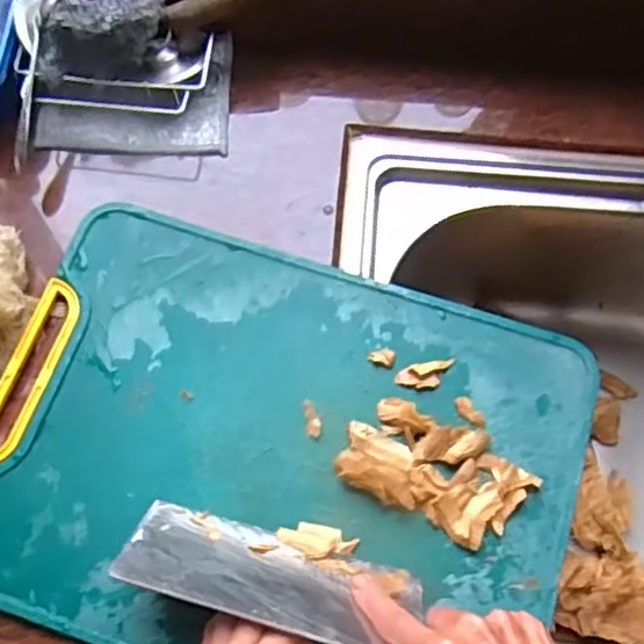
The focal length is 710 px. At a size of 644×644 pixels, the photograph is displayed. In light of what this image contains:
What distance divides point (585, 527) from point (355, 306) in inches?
13.21

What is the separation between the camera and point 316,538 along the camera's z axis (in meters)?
0.455

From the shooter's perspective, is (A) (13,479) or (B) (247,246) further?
(B) (247,246)

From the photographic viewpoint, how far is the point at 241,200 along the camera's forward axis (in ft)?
1.909

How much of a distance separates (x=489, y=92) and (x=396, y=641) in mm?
451

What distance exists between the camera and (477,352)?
1.686 ft

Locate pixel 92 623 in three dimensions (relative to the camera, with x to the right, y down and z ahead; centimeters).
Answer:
(-14.5, 19.0, 43.3)

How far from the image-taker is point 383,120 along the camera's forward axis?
0.825m

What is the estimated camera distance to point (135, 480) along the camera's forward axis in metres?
0.471

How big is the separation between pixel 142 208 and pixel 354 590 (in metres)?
0.323

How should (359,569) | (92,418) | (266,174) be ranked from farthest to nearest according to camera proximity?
(266,174)
(92,418)
(359,569)

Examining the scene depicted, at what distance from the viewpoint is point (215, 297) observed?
0.529 m

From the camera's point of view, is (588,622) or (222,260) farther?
(588,622)

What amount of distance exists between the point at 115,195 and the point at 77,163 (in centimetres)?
10.2

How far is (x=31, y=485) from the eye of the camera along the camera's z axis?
46.5cm

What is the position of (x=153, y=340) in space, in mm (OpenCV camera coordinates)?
(-122, 14, 511)

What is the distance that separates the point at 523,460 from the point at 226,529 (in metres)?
0.205

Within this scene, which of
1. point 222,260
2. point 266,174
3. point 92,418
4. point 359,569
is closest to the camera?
point 359,569

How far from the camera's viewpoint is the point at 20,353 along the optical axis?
505 mm

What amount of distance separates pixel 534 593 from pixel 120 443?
0.289m

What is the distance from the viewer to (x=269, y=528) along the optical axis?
1.506ft

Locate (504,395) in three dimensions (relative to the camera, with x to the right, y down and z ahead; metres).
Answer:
(0.128, 0.052, 0.505)
